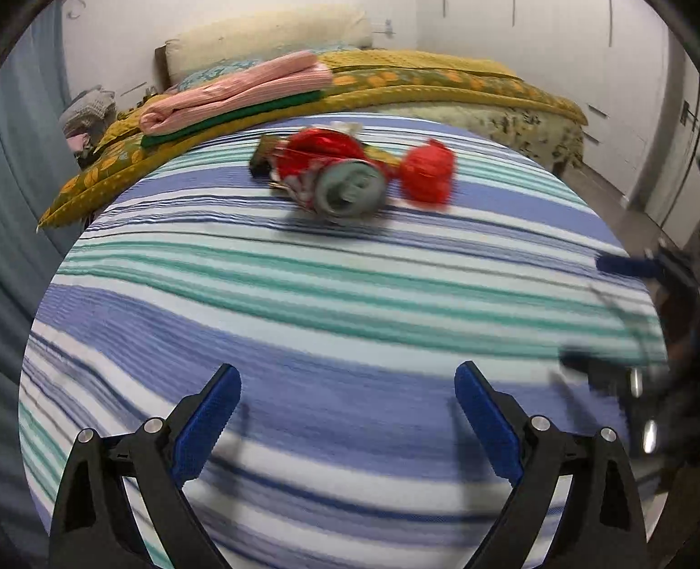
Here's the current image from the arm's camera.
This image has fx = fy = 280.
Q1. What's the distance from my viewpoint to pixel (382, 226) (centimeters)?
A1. 20.2cm

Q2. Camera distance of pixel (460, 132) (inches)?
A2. 13.9in

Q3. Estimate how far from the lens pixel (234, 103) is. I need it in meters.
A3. 0.349m

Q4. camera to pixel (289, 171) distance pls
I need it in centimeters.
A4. 17.4cm

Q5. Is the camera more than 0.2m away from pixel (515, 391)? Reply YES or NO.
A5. NO

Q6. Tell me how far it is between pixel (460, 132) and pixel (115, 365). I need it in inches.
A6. 19.2in

